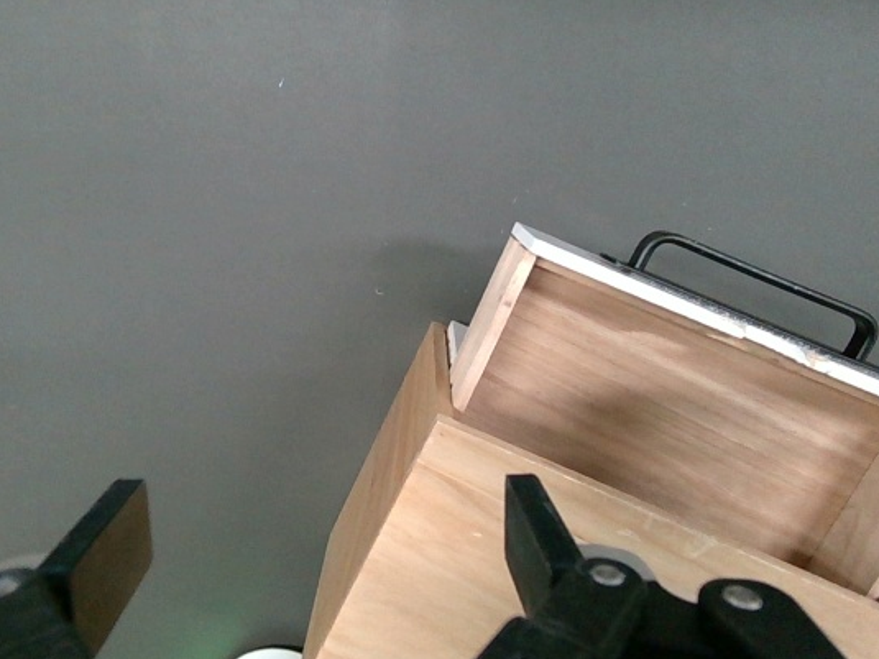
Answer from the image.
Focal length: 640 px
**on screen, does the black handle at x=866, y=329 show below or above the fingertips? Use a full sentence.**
The black handle at x=866, y=329 appears above the fingertips in the image.

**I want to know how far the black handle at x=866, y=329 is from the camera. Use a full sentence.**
The range from the camera to the black handle at x=866, y=329 is 41.5cm.

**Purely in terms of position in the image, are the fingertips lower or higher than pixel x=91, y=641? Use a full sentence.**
The fingertips are higher in the image.

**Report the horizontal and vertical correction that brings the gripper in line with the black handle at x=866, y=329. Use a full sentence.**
In the wrist camera view, aligning the jaws with the black handle at x=866, y=329 takes a move of 33.6cm to the right and 0.8cm up.

